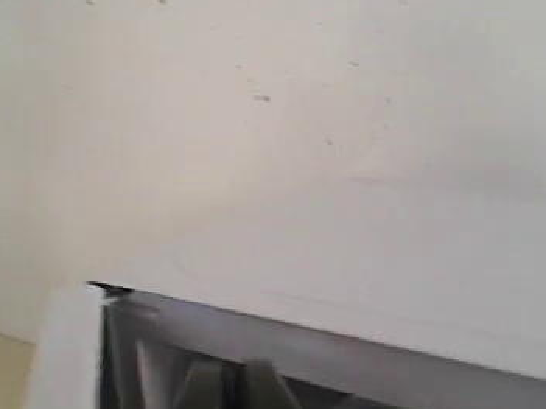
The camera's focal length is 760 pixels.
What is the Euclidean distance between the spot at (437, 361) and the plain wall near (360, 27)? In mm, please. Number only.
342
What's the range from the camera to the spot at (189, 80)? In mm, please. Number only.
691
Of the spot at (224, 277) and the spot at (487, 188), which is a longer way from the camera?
spot at (487, 188)
